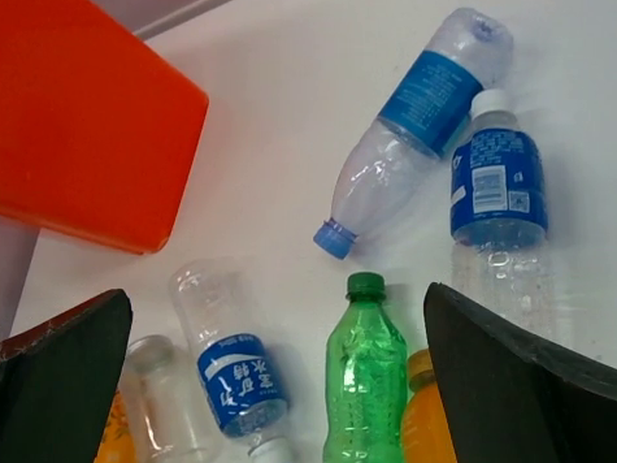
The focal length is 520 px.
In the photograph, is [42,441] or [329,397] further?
[329,397]

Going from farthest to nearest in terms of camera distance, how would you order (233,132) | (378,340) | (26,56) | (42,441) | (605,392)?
(233,132) → (26,56) → (378,340) → (42,441) → (605,392)

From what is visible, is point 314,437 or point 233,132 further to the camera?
point 233,132

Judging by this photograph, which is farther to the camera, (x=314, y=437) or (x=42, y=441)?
(x=314, y=437)

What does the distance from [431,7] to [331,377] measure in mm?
363

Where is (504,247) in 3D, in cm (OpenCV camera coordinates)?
(13.4, 1.1, 35.3)

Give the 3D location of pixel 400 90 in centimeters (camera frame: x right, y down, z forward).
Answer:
(7.3, -11.2, 40.8)

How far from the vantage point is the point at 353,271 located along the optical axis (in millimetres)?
455

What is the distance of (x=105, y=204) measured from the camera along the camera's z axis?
555 millimetres

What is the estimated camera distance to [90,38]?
0.52m

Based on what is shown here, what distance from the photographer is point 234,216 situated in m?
0.57

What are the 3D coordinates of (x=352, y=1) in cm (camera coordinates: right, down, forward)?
(4.9, -25.5, 57.0)

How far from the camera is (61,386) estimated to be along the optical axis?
0.10 m

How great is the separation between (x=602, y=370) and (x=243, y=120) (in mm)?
566

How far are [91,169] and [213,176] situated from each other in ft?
0.46

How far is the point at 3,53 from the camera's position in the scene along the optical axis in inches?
17.83

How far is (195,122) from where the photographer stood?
64.6 centimetres

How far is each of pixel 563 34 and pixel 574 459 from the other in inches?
16.72

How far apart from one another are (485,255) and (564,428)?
0.32m

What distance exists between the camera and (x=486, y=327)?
0.11 m

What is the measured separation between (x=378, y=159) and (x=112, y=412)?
0.36 m

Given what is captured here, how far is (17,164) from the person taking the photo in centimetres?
47.6

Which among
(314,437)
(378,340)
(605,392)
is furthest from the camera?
(314,437)
